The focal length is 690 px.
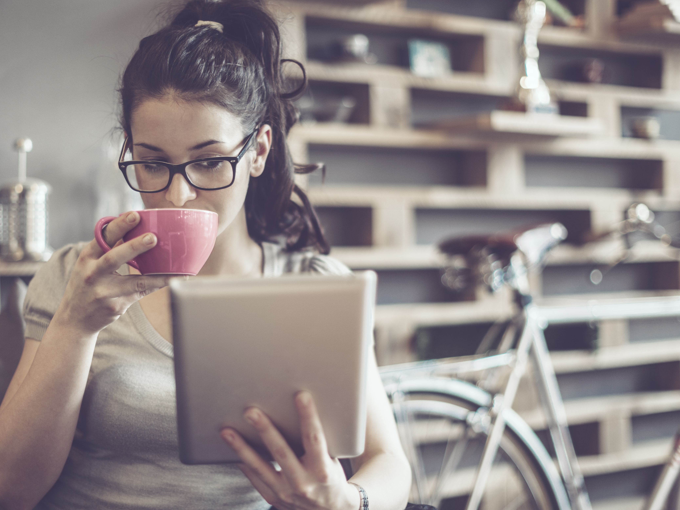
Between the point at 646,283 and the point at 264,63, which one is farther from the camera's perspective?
the point at 646,283

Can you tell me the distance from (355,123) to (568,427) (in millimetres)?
1314

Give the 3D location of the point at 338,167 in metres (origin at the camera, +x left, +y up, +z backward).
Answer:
(0.01, 0.28, -2.20)

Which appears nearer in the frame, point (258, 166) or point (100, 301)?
point (100, 301)

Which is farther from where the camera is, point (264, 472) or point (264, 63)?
point (264, 63)

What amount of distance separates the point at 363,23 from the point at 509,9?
64 cm

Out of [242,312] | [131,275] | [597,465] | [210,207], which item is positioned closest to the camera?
[242,312]

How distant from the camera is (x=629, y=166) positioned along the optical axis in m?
2.77

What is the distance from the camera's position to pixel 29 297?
3.48ft

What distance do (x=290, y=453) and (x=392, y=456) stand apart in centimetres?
35

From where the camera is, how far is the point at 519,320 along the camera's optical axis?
6.16 feet

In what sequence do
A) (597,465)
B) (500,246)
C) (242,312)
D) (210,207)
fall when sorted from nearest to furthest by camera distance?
1. (242,312)
2. (210,207)
3. (500,246)
4. (597,465)

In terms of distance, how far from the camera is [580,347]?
7.98 feet

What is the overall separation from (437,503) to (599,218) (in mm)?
1228

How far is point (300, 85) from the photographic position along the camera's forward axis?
1.31 meters

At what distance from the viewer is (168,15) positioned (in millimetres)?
1349

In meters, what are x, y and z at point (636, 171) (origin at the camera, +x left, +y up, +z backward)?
(-1.15, 0.32, -2.76)

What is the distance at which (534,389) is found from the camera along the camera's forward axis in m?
2.24

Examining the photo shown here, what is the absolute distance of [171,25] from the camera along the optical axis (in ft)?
3.90

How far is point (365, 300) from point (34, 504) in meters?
0.66

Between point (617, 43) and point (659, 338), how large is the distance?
1.14 metres

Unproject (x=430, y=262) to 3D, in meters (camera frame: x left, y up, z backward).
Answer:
(-0.28, -0.03, -2.20)

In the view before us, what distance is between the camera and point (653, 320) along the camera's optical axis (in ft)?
9.16
